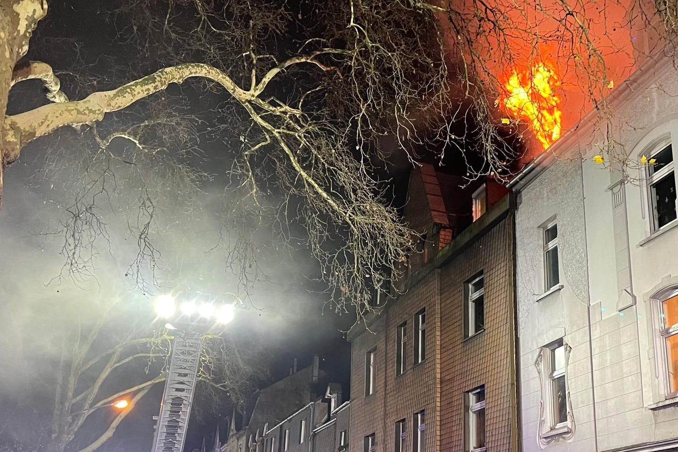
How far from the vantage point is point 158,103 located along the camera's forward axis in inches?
403

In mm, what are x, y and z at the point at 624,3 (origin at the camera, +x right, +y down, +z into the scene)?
(5372, -4177, 13421)

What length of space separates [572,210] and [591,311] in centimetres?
211

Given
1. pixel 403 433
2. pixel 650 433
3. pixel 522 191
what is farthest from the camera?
pixel 403 433

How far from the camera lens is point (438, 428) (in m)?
17.1

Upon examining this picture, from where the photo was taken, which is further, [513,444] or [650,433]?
[513,444]

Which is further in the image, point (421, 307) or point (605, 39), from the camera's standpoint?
point (421, 307)

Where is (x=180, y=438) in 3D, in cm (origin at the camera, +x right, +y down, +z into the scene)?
(-485, 652, 2186)

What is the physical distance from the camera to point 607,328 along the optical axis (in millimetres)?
11750

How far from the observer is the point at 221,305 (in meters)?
19.2

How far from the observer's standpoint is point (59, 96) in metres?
7.86

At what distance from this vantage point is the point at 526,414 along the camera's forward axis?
13765 mm

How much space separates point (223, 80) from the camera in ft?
27.9

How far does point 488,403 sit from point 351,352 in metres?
10.3

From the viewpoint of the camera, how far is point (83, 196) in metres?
9.32

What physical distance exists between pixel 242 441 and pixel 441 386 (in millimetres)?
32588

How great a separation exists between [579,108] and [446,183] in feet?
22.0

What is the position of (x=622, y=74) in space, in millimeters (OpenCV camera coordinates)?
(5005, -2680, 12600)

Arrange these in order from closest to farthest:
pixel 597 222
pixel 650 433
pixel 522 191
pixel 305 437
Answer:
pixel 650 433 < pixel 597 222 < pixel 522 191 < pixel 305 437

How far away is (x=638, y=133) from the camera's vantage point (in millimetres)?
11810

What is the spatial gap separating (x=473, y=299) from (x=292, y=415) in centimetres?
2001

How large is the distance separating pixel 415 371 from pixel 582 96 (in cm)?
836

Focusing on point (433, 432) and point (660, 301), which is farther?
point (433, 432)
